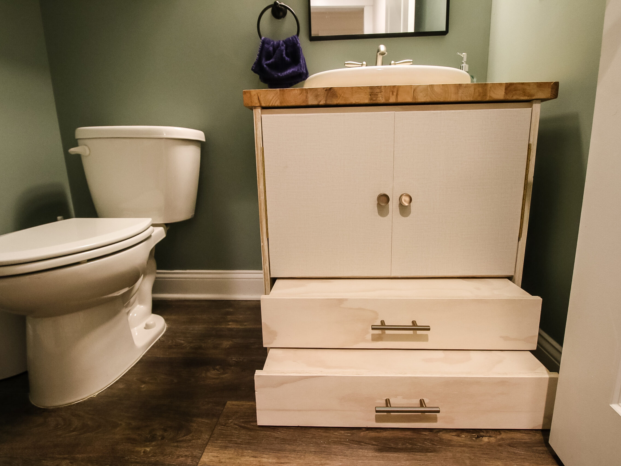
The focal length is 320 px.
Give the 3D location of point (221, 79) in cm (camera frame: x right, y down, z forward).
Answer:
(-34, -60, 128)

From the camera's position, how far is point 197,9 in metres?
1.24

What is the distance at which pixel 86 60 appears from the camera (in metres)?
1.33

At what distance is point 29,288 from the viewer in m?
0.70

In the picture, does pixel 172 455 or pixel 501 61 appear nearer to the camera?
pixel 172 455

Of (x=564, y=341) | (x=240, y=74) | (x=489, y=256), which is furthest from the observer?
(x=240, y=74)

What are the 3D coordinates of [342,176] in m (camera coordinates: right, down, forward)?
(0.08, -0.14, 0.80)

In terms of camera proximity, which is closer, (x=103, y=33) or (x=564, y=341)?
(x=564, y=341)

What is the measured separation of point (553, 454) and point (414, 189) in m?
0.62

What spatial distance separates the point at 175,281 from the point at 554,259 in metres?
1.41

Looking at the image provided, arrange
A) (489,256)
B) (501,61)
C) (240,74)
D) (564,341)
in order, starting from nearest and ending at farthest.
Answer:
(564,341)
(489,256)
(501,61)
(240,74)

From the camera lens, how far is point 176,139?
114 centimetres

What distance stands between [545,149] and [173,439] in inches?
47.4

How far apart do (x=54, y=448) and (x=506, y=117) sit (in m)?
1.25

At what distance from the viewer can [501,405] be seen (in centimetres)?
65

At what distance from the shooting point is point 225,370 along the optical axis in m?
0.96

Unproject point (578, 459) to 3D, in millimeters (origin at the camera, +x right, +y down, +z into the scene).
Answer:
(472, 399, 547)

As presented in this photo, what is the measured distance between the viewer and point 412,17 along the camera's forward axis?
3.79 ft

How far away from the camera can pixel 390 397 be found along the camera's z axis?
669 millimetres

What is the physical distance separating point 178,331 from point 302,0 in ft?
4.24

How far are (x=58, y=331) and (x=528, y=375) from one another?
108cm

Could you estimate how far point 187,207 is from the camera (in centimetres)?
124

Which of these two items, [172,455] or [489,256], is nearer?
[172,455]
